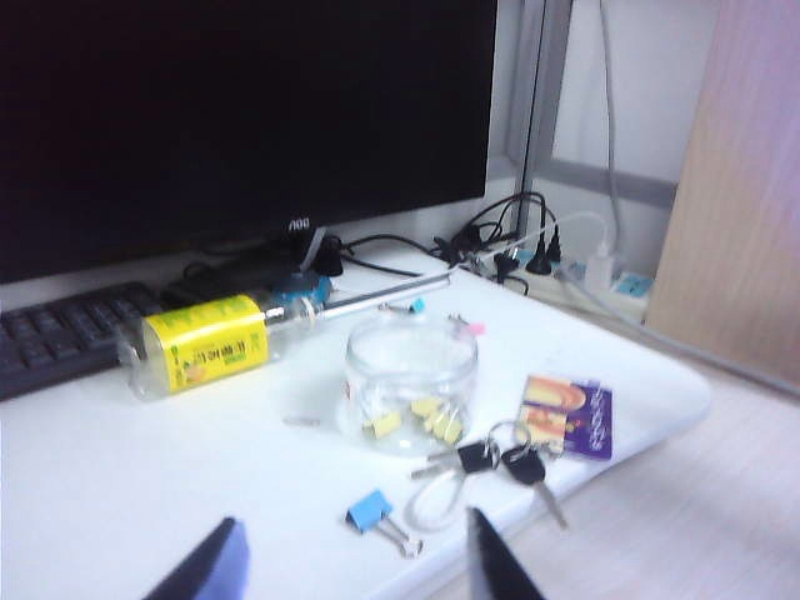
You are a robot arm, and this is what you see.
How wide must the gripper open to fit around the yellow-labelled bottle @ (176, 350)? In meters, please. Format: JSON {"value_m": 0.065}
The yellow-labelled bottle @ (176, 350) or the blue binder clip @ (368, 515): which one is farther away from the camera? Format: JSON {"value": "yellow-labelled bottle"}
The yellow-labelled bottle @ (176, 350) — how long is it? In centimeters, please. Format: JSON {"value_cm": 16.9}
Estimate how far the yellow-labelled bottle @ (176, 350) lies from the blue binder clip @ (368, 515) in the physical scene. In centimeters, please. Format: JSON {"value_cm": 20.6}
